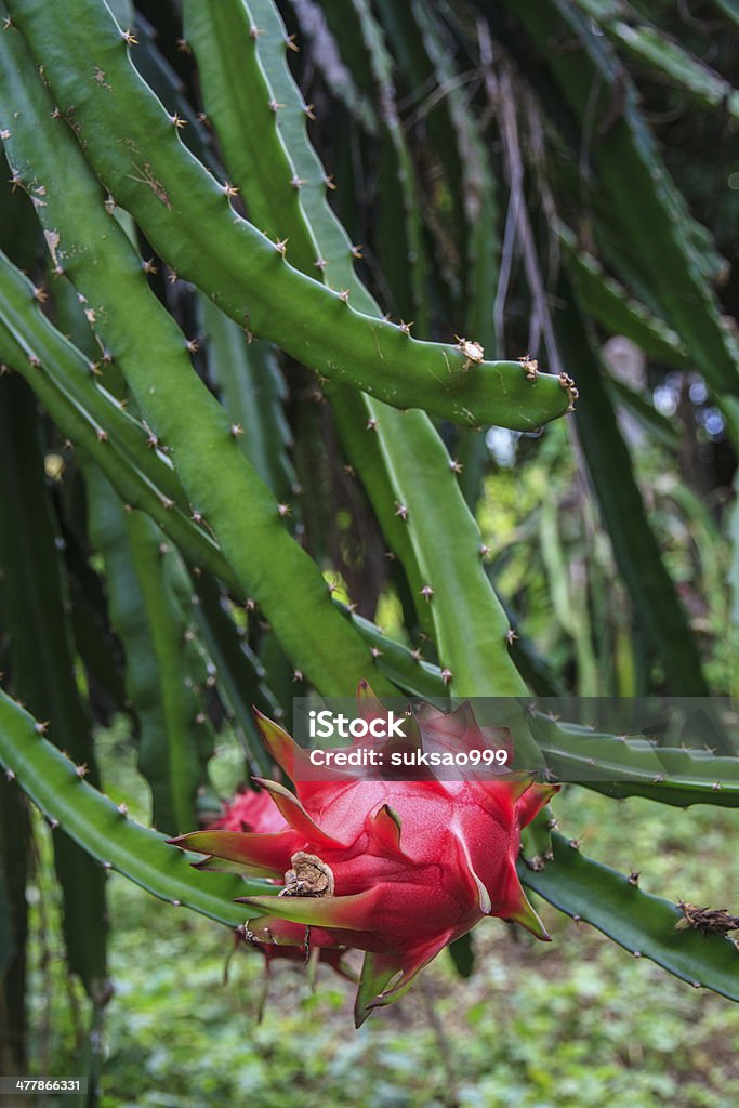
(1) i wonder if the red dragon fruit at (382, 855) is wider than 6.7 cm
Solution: Yes
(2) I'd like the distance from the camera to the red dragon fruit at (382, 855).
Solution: Around 55.7 cm.
